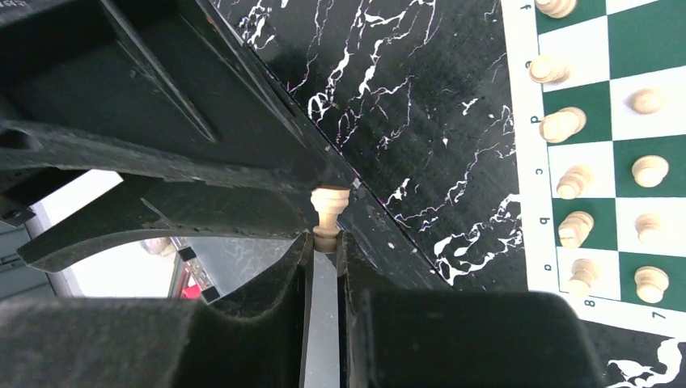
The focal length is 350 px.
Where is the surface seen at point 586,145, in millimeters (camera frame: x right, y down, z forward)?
(158, -34, 227)

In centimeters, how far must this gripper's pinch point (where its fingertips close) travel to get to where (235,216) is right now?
4.9

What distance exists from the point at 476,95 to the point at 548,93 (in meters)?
0.050

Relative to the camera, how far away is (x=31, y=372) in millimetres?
29

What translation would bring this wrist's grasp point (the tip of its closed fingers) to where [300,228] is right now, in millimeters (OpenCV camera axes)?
(-14, -2, 27)

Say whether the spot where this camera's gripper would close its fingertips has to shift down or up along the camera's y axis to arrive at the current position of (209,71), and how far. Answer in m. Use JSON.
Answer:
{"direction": "up", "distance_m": 0.059}

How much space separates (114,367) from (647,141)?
270 mm

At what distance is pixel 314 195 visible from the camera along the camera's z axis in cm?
13.9

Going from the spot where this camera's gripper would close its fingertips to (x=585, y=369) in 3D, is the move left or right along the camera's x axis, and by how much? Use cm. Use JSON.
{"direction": "right", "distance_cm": 2.8}

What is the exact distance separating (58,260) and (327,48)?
0.290 m

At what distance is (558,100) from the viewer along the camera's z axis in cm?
23.0

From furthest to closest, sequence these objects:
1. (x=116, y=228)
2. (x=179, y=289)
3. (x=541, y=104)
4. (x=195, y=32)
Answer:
1. (x=179, y=289)
2. (x=541, y=104)
3. (x=116, y=228)
4. (x=195, y=32)

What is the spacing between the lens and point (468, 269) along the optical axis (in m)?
0.313

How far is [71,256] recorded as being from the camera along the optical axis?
15.8cm

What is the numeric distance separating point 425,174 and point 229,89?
232 millimetres

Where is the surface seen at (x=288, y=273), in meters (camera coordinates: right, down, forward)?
(-0.015, 0.021, 0.095)

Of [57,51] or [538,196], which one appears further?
[538,196]

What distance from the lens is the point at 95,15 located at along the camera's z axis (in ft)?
0.317

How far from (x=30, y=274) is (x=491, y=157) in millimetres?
2424

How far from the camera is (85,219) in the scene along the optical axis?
0.511 feet

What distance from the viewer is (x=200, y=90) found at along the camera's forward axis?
0.370 feet

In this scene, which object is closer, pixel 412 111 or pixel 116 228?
pixel 116 228

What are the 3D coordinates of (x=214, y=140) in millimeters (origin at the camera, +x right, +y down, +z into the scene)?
(-41, -18, 112)

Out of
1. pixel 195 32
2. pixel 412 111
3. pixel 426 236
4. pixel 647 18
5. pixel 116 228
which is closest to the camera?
pixel 195 32

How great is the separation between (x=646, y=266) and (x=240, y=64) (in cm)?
26.6

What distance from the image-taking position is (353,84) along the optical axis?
1.128 feet
